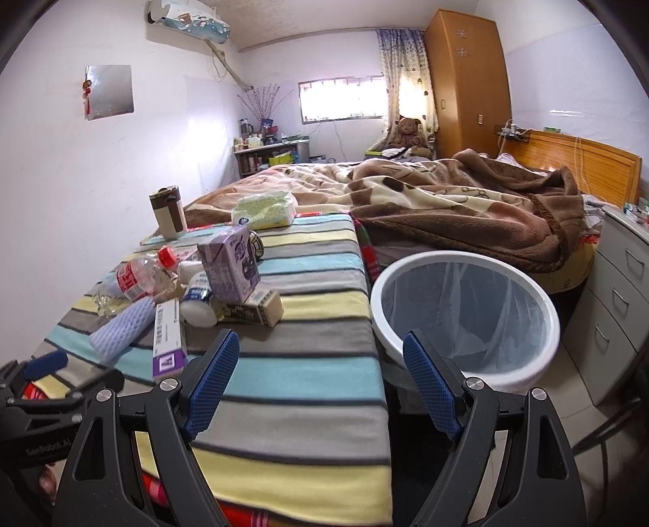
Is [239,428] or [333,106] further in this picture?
[333,106]

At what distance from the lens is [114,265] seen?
3.591 feet

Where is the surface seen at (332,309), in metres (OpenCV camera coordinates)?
(0.016, 0.045, 0.277)

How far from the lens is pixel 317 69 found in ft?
7.004

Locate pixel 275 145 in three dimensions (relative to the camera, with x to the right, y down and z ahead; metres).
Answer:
(-0.443, -1.254, 2.304)

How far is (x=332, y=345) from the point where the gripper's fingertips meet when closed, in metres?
0.108

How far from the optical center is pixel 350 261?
0.366 meters

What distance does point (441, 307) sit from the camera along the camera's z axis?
364mm

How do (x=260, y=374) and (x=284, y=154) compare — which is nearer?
(x=260, y=374)

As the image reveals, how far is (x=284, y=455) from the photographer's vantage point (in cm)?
13.8

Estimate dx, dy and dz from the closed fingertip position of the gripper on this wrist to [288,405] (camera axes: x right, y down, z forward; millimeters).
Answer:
(-25, 72, 47)

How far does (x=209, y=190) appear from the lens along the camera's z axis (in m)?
2.000

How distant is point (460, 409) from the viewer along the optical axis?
0.062m

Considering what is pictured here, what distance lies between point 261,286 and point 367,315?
153 mm

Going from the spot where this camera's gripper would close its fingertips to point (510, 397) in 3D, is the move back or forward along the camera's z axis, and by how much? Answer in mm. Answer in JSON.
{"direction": "back", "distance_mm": 68}

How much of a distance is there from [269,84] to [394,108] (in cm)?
143.7

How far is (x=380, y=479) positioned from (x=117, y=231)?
160.8 cm

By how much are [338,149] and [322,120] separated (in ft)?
1.259

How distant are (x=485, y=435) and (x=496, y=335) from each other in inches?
13.77

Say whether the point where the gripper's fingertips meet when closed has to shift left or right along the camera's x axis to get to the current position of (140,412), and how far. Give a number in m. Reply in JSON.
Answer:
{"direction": "left", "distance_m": 0.059}

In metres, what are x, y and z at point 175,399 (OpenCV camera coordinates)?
(-0.048, 0.044, 0.066)

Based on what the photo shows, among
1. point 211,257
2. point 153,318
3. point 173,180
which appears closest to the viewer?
point 211,257

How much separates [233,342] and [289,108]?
2.971 m

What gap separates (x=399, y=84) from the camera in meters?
1.985

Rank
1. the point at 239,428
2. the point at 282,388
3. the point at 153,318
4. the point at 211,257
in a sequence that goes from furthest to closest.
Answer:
the point at 153,318 > the point at 211,257 > the point at 282,388 > the point at 239,428

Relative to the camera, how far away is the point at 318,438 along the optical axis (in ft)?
0.488

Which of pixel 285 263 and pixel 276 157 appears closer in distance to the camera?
pixel 285 263
